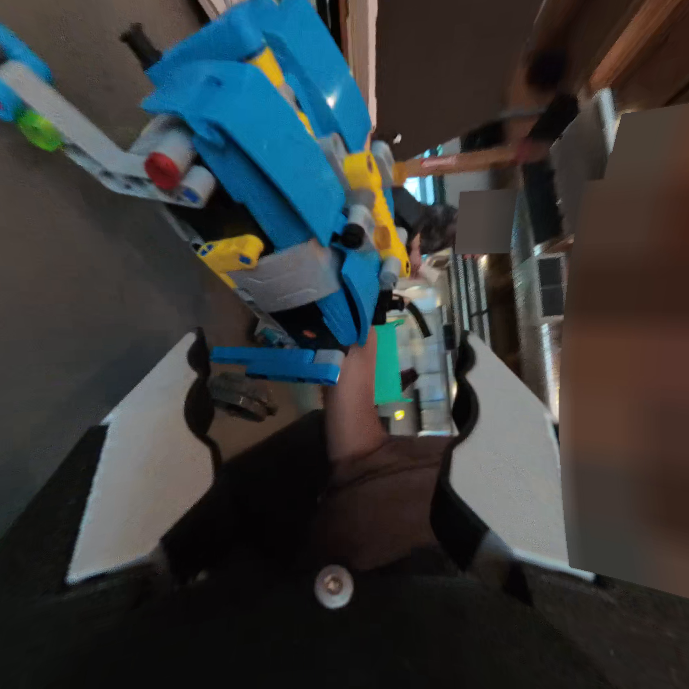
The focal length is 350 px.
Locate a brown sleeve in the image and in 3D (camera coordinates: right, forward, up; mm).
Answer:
[373, 475], at (33, 397, -152)

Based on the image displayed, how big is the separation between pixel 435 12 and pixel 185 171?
0.567 metres

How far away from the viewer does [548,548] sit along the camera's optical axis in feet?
0.195

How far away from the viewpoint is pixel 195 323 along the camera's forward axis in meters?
0.193

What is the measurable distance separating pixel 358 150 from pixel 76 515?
0.143 meters

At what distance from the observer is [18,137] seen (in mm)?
100

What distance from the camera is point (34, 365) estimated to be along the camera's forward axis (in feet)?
0.313

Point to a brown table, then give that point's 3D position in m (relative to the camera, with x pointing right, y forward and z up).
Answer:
(12, 304), at (-0.088, 0.092, 0.011)

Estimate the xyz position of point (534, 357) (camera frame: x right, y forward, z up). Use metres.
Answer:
(2.037, 3.779, -0.153)

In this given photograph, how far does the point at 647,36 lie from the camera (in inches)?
119.55

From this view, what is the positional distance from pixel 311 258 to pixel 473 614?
10.6 centimetres

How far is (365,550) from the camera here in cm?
31.2

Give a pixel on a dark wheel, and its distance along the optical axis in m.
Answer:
(240, 396), 0.192 m

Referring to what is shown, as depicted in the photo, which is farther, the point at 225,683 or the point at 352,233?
the point at 352,233

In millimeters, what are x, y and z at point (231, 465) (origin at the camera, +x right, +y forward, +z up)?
(-69, 210, -75)

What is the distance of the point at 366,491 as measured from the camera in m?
0.377

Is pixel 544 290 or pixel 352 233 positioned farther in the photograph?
pixel 544 290

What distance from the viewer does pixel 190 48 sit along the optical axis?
10.2 cm

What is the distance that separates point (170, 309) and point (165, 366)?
0.246ft

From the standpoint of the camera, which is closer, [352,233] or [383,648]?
[383,648]
